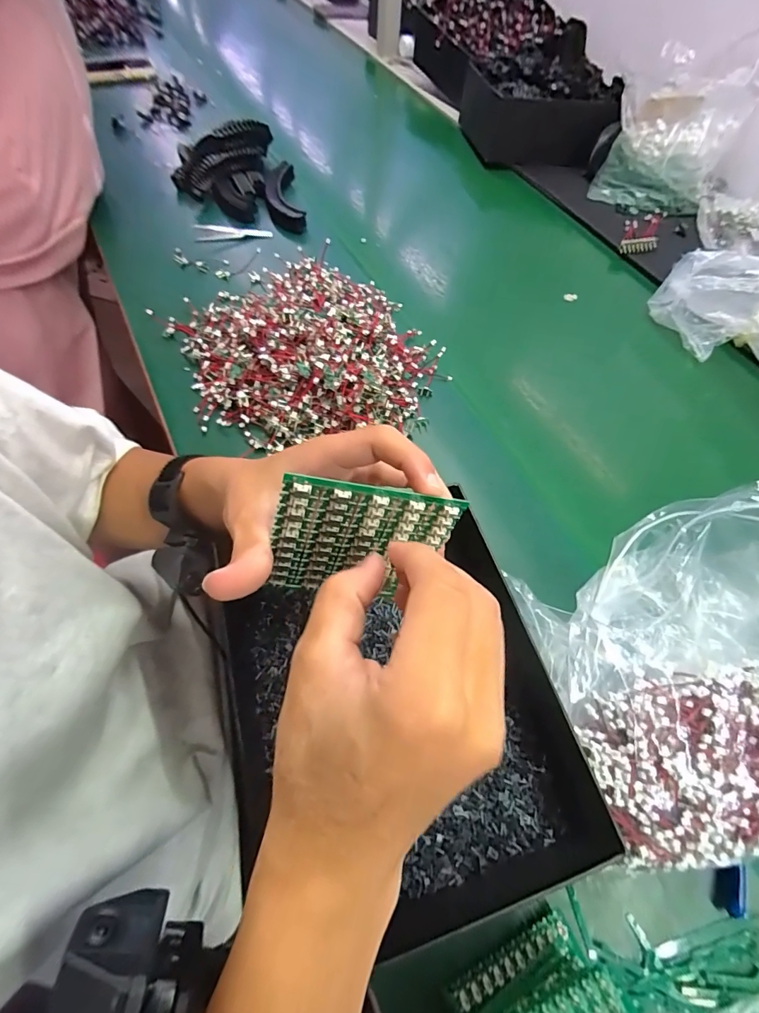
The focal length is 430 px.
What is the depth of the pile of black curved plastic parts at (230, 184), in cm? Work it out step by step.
Edges: (171, 177), (293, 177)
Actual size parallel to the image plane ≈ 17.6 cm
Size in the image = 293 − 171 = 122 px
Depth = focal length × actual size ÷ size in the image = 430 × 17.6 ÷ 122 = 62.0 cm
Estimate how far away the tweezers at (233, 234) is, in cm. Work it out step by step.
Edges: (196, 233), (272, 233)
Actual size parallel to the image plane ≈ 10.5 cm
Size in the image = 272 − 196 = 76 px
Depth = focal length × actual size ÷ size in the image = 430 × 10.5 ÷ 76 = 59.4 cm
